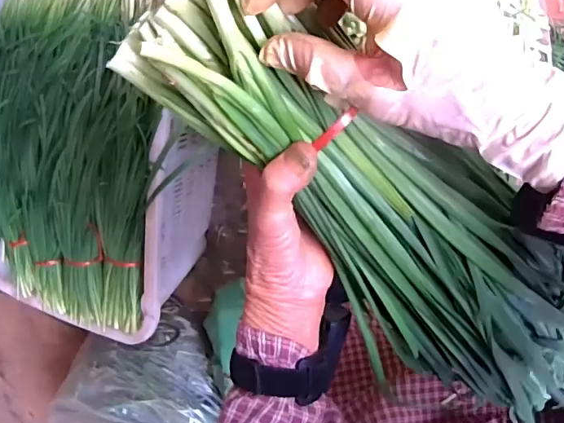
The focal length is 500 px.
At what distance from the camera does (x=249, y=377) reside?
311 mm

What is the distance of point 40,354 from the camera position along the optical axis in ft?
5.21

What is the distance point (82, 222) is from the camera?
83.8cm

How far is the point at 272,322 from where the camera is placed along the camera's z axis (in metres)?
0.31

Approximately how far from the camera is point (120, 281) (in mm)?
889

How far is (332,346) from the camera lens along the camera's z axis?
36.1cm

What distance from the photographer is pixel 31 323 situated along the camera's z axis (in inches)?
61.25

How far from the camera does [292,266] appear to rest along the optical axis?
30.7cm
